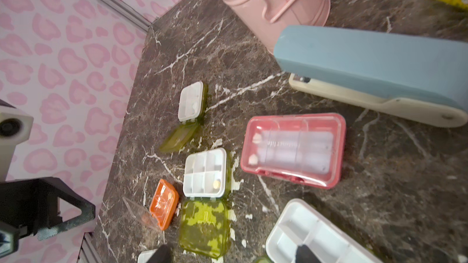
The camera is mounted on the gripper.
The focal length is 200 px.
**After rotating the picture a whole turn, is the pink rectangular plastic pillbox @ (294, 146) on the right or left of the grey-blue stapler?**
Left.

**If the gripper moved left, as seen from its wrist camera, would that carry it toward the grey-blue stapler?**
No.

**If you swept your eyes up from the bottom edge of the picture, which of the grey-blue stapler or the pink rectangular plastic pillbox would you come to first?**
The pink rectangular plastic pillbox.

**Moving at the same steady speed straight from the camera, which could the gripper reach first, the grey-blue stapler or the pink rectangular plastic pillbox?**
The grey-blue stapler.

